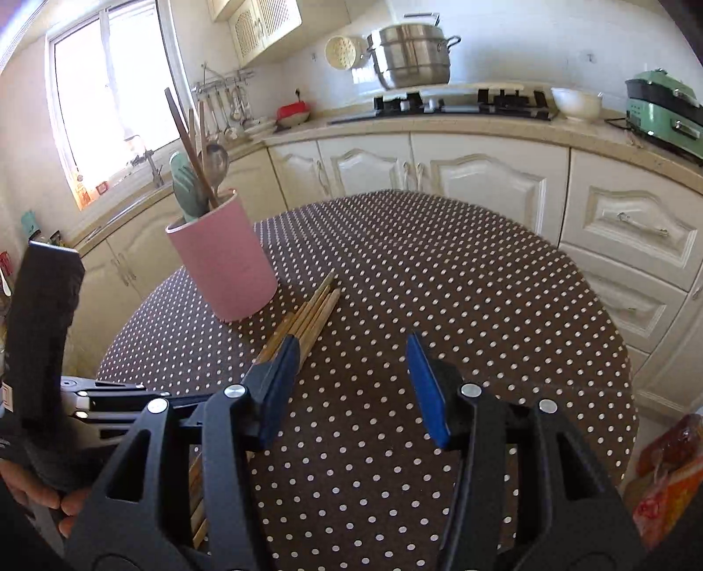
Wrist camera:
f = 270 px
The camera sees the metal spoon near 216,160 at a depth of 24.3cm.
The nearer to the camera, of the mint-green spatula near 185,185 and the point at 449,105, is the mint-green spatula near 185,185.
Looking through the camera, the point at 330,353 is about 20.0cm away.
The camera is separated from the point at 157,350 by 24.0cm.
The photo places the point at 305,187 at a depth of 112.5cm.
